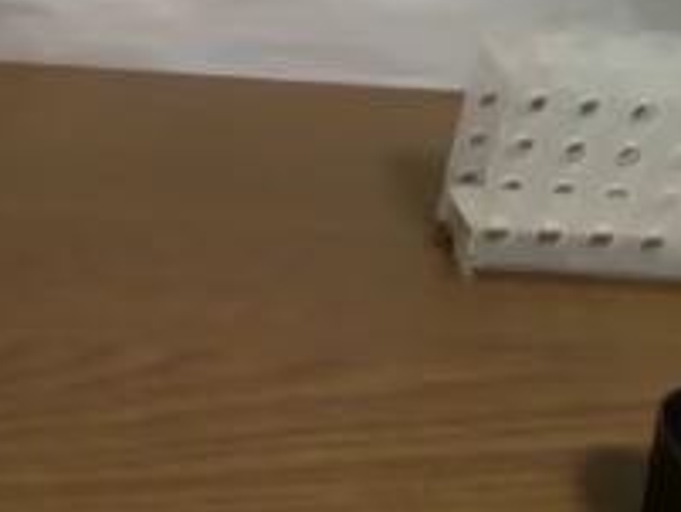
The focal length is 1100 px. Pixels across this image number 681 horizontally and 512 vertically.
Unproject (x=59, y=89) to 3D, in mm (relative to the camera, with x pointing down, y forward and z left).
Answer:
(-91, 581, 153)

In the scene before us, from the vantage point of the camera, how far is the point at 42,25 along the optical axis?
1.962 ft

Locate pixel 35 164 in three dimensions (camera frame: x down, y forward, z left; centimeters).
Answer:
(-4.4, 50.8, 14.5)

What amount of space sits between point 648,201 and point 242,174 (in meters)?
0.18

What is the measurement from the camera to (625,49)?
48.3cm

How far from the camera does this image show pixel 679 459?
1.153 feet

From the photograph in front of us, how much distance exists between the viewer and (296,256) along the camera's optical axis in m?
0.48

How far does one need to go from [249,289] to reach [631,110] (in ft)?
0.54

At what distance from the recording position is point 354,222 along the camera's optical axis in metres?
0.52

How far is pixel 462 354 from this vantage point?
442mm

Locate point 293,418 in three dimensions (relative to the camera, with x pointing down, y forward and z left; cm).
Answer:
(5.6, 39.0, 1.8)

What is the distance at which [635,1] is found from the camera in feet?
2.15

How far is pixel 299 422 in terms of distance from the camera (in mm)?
389

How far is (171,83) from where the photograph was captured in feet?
2.01

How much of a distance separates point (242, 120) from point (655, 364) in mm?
237
